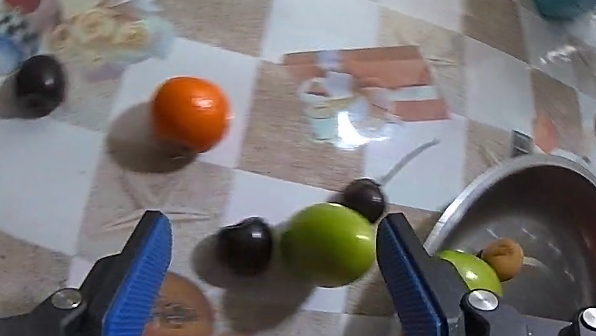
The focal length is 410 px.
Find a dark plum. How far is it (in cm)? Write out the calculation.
Location: (244, 245)
Edge pixels: (214, 246), (274, 246)
Size in pixels = 274 − 214 = 60 px
True size ≈ 2.6 cm
Distance from the camera = focal length × true size ÷ size in pixels = 410 × 2.6 ÷ 60 = 17.8 cm
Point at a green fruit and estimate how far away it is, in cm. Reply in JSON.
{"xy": [327, 254], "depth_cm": 14.8}
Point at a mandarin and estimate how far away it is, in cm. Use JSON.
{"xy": [191, 112], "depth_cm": 17.1}
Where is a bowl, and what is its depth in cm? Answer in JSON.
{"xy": [516, 187], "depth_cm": 21.1}
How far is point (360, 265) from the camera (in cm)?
14.7
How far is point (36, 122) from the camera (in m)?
0.185
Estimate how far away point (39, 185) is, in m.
0.175
